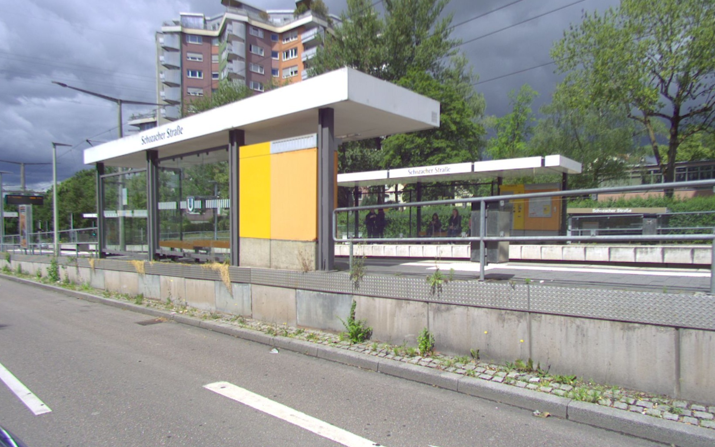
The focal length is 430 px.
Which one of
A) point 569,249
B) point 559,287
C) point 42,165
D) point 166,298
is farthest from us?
point 42,165

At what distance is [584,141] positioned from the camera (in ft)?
111

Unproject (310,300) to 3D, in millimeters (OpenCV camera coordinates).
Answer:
(-683, 1099, 6338)

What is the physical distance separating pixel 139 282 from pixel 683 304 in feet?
35.0

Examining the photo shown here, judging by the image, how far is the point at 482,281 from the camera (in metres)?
4.53

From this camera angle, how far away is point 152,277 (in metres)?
10.1

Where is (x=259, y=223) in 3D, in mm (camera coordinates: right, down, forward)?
(-1644, 2, 7306)

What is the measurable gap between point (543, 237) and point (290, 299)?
12.8 feet

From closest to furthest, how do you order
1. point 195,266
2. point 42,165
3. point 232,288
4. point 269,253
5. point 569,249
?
point 269,253 → point 232,288 → point 195,266 → point 569,249 → point 42,165

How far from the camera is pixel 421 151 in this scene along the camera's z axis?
34929mm

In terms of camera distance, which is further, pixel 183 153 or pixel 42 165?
pixel 42 165

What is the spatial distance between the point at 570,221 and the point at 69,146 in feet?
59.1

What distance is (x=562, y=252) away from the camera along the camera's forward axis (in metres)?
12.3

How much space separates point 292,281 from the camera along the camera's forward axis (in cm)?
662

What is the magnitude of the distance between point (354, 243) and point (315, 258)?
805 mm

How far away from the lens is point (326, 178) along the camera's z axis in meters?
6.23

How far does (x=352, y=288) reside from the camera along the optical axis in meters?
5.80

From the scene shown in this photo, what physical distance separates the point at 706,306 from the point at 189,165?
12569 mm

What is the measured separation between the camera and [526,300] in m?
4.22

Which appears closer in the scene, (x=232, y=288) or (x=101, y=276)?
(x=232, y=288)

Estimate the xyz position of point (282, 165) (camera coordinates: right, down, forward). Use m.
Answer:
(-1.18, -0.89, 6.87)

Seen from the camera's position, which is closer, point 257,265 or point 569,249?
point 257,265

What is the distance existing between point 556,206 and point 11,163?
2104 inches
